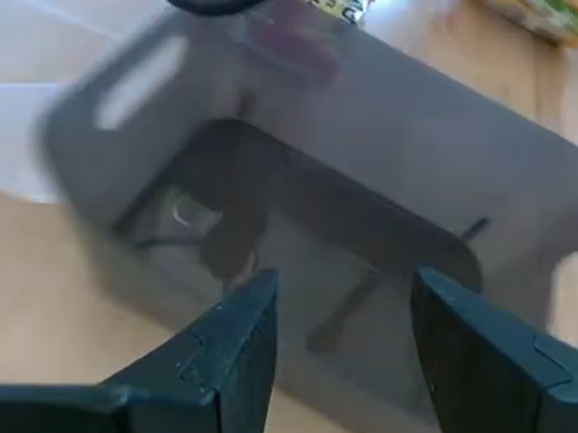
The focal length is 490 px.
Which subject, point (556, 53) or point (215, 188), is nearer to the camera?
point (215, 188)

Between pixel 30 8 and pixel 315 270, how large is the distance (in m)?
0.23

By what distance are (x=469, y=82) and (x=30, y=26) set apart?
0.30 meters

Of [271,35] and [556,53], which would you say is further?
[556,53]

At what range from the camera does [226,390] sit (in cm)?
6.1

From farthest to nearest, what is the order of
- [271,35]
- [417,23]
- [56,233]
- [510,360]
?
[417,23], [271,35], [56,233], [510,360]

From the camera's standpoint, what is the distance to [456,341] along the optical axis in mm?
81

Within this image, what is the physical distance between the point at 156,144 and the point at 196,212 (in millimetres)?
40

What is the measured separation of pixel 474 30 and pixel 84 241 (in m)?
0.36

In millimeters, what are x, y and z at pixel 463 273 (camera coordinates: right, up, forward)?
(96, -32, 265)

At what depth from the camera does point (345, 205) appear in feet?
0.89

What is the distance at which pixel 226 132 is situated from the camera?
0.901 ft

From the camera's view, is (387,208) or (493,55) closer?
(387,208)

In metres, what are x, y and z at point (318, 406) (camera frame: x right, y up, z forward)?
(0.013, -0.081, 0.207)

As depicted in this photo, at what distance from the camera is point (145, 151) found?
23.9 cm

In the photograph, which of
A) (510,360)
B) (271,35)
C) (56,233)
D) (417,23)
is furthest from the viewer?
(417,23)

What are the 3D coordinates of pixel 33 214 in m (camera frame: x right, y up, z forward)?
(-0.116, 0.001, 0.221)

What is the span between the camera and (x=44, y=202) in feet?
0.74

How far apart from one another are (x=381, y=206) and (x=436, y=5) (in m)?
0.24

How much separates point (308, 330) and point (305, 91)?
0.420ft

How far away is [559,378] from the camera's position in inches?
2.36

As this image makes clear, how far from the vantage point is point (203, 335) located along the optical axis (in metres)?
0.07

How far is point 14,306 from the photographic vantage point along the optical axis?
19.8cm
